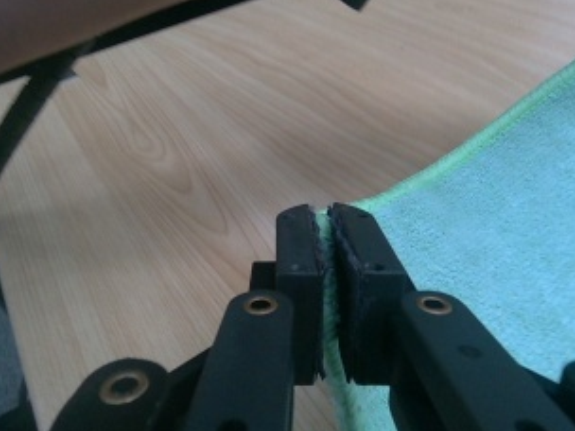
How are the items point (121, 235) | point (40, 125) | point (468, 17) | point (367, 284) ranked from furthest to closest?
point (468, 17) → point (40, 125) → point (121, 235) → point (367, 284)

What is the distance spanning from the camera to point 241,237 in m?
0.201

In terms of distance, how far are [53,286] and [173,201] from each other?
7.0 cm

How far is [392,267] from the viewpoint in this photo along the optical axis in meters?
0.076

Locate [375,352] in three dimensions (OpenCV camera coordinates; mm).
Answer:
(16, 26, 77)

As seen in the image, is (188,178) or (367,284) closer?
(367,284)

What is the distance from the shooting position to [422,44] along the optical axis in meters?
0.327

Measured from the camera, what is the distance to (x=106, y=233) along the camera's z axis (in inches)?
8.28

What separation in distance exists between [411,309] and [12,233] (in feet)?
0.727

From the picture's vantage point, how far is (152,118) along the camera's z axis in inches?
11.13

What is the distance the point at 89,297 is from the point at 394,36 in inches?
11.85

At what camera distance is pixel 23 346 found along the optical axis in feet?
0.554

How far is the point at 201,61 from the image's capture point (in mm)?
338

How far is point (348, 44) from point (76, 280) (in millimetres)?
269

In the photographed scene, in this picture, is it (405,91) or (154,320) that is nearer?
(154,320)

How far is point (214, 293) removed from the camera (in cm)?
18.0

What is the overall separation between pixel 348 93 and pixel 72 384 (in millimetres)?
233

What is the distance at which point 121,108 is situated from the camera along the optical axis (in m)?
0.295

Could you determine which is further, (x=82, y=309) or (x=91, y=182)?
(x=91, y=182)

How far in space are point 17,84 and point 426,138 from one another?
324 mm

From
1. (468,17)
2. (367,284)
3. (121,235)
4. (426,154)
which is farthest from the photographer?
(468,17)

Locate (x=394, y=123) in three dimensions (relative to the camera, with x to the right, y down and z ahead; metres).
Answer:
(0.066, -0.057, 0.256)

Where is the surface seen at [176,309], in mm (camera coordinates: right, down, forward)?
(-47, 40, 176)
